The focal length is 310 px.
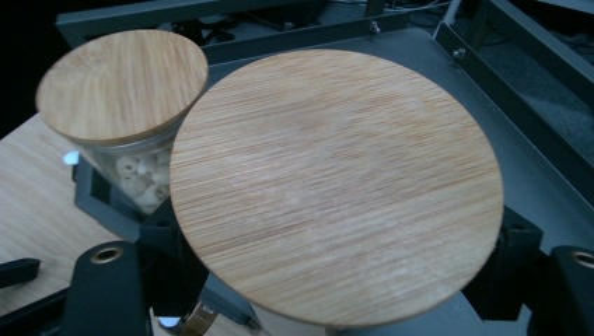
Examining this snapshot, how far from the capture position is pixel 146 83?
0.406ft

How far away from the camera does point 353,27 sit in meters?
0.274

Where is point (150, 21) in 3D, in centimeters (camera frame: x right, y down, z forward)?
(-10.7, -10.8, 22.3)

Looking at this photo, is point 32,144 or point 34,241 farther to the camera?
point 32,144

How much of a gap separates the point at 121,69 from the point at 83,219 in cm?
25.7

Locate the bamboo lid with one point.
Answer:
(336,182)

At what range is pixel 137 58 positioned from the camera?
0.132 m

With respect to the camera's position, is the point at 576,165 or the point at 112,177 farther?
the point at 576,165

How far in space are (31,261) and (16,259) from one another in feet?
0.123

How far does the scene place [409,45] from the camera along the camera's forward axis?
28.0 cm

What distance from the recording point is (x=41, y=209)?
12.66 inches

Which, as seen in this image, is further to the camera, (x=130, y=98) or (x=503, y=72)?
(x=503, y=72)

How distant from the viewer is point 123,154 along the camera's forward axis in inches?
4.69

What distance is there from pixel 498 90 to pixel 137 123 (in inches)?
9.85

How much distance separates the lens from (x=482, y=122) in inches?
8.99

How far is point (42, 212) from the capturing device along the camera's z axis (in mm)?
320

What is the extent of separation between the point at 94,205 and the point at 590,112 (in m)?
1.723

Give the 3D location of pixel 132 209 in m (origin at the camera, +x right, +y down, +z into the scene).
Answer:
(-0.101, 0.026, 0.187)
